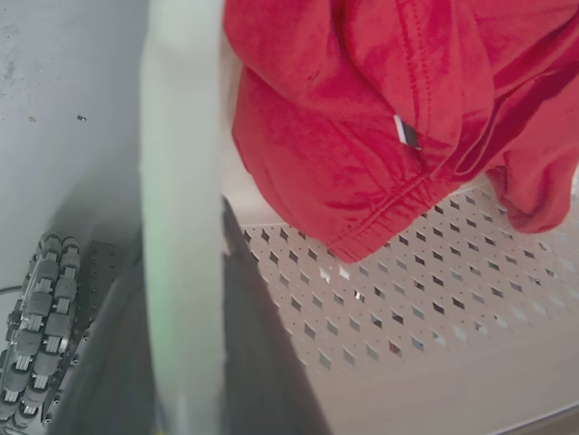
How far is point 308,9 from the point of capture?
15.4cm

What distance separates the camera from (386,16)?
6.43 inches

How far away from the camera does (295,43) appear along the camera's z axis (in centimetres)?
16.0

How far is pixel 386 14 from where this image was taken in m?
0.16

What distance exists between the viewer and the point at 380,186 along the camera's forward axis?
0.23 m

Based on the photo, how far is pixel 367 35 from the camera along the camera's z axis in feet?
0.54
